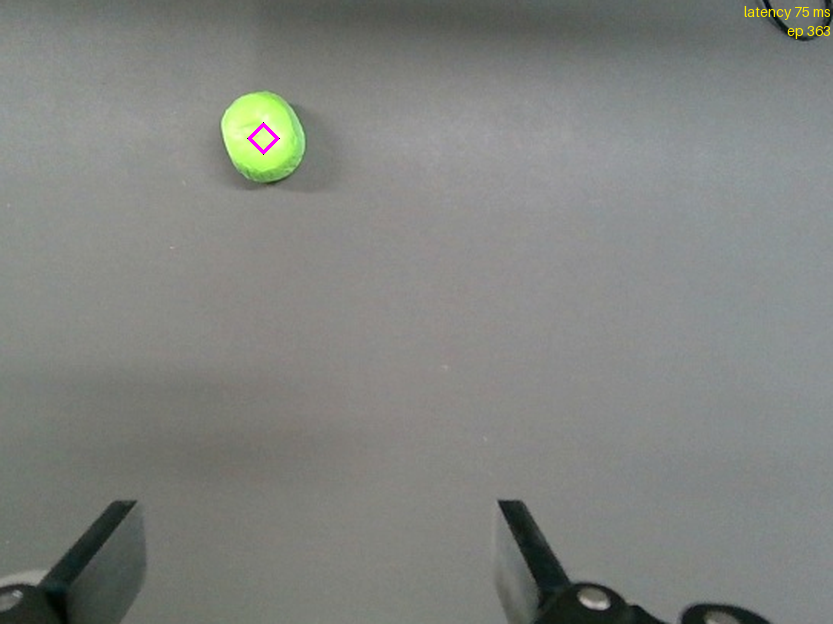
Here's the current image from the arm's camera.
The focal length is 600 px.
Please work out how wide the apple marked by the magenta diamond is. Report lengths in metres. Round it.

about 0.07 m

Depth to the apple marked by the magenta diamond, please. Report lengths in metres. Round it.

about 0.49 m

